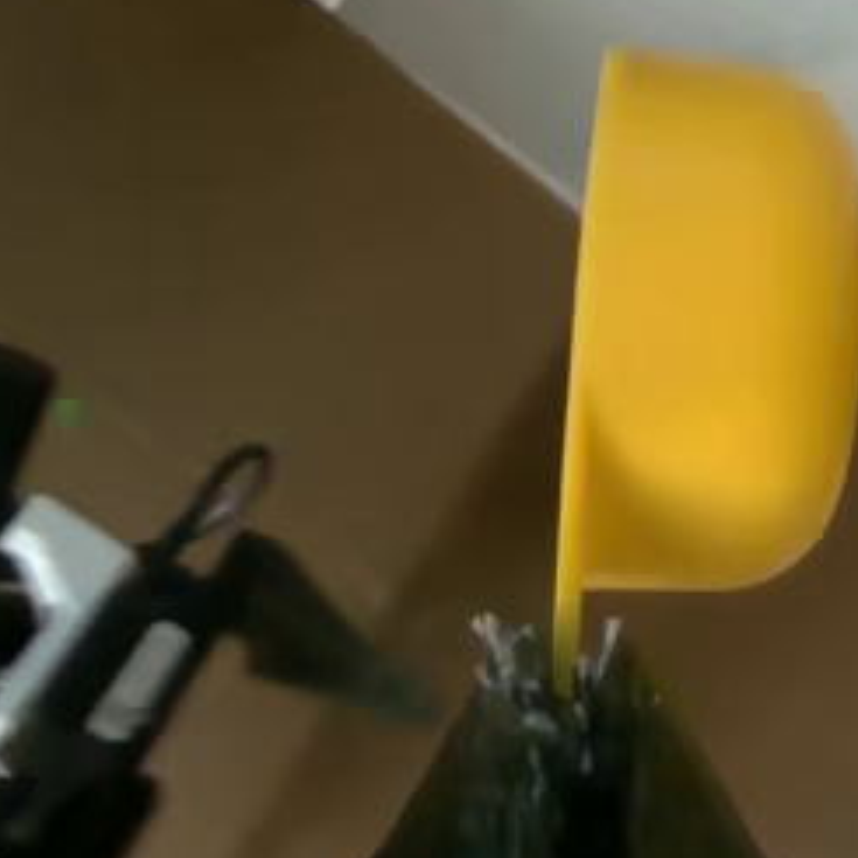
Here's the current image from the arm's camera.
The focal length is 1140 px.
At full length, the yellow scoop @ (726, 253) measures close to 0.05 metres.
